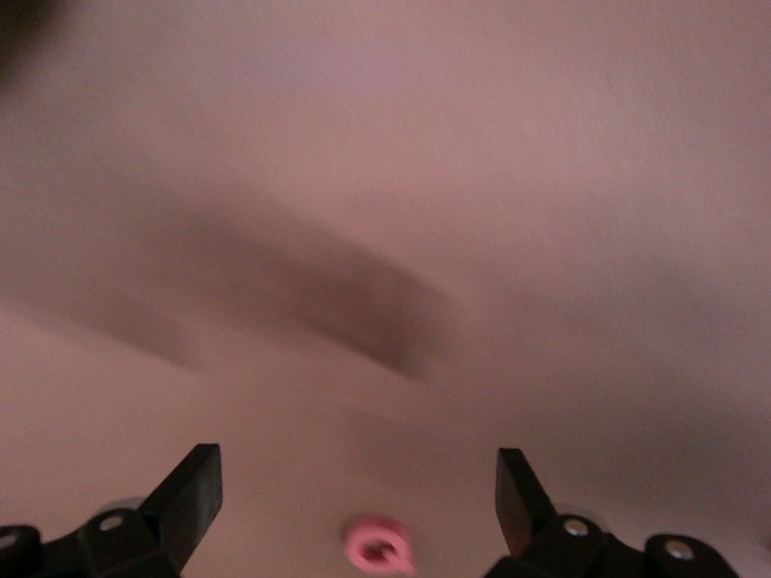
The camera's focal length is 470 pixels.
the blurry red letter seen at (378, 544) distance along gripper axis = 0.076 m
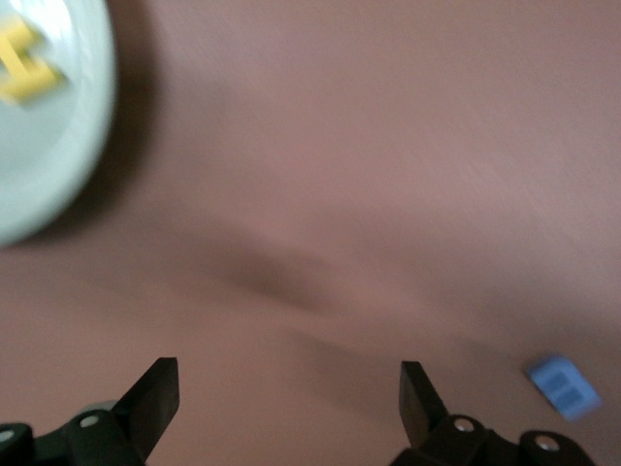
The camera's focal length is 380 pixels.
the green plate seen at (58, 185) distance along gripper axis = 0.029 m
